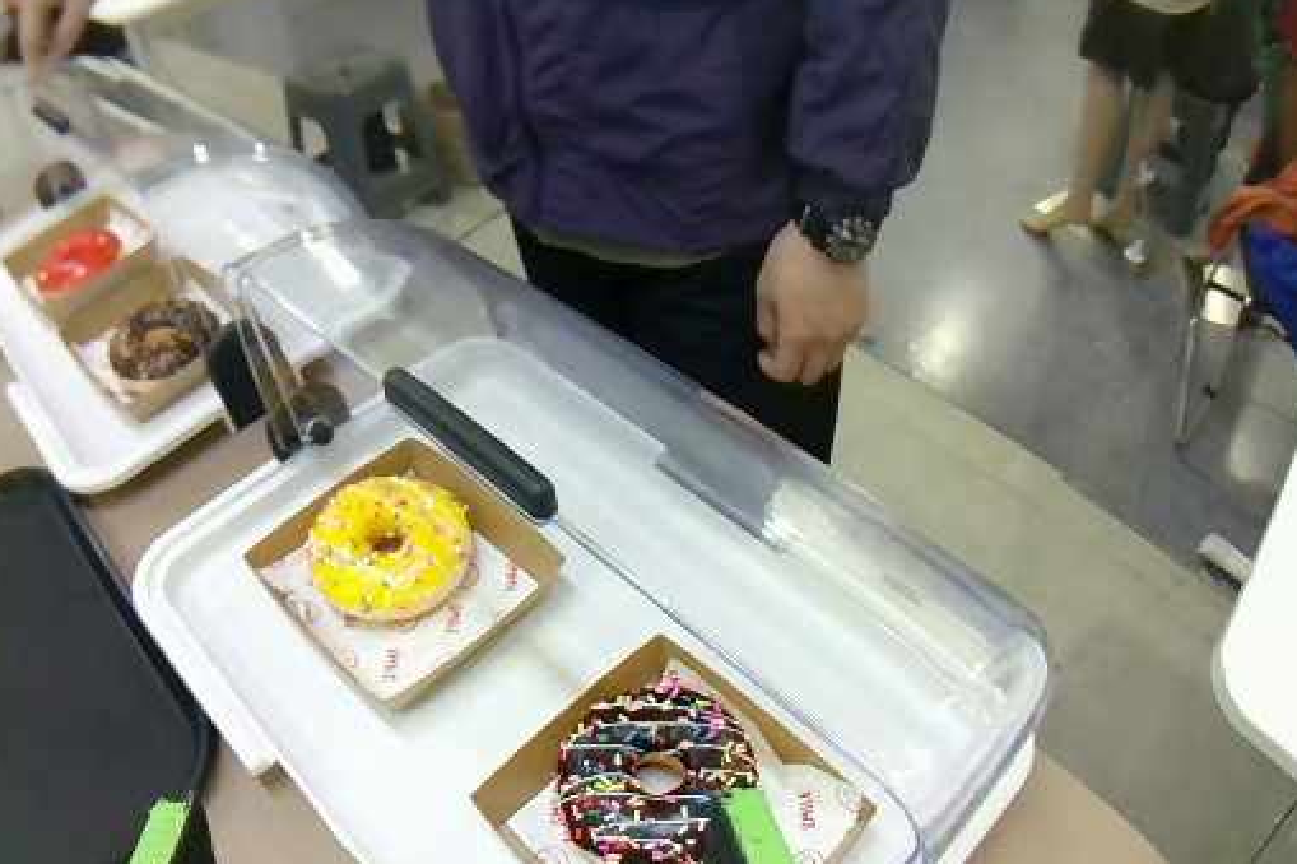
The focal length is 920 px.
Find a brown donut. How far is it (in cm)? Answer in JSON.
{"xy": [164, 337], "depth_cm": 67.9}
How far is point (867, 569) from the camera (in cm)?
47.8
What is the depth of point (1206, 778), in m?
1.16
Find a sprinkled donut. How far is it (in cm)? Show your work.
Position in the image: (673, 727)
Endpoints: (596, 857), (705, 696)
Size in the image = sqrt((705 - 596)^2 + (857 - 696)^2) = 194 px
Real size: about 9.1 cm
Depth = focal length * real size / size in the image = 920 * 9.1 / 194 = 43.2 cm
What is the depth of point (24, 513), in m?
0.62
